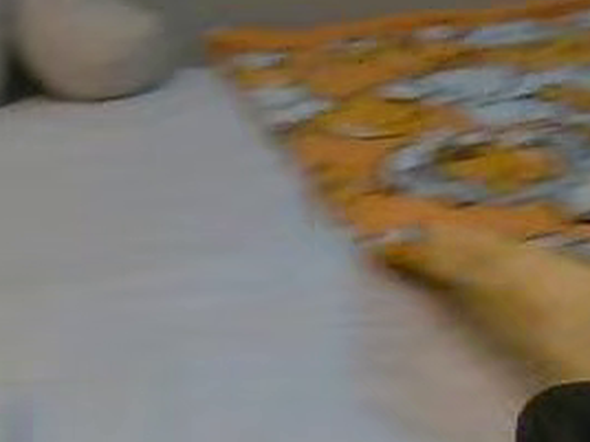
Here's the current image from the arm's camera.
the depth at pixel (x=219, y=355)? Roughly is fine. 546 mm.
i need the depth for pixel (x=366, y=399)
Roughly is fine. 494 mm.
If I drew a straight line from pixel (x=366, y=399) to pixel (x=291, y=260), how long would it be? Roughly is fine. 196 mm.
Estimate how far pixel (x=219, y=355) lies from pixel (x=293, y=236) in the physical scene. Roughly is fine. 192 mm.
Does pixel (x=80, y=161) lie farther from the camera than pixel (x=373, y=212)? Yes.
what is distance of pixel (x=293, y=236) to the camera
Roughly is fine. 719 mm.
